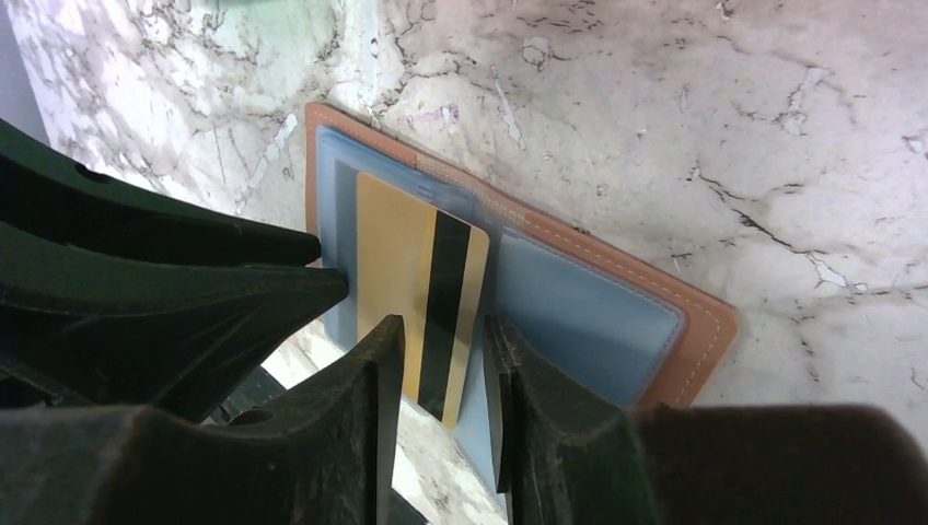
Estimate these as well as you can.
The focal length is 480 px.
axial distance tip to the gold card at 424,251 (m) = 0.022
